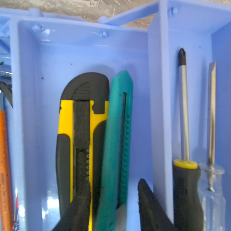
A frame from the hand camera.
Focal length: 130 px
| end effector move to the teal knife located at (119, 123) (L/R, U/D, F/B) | 0.6 cm right / 3.6 cm up / 2.3 cm forward |
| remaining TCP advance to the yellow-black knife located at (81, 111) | 2.4 cm |
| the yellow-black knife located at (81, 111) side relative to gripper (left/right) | left |
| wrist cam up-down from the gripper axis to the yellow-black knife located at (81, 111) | 4.5 cm up |
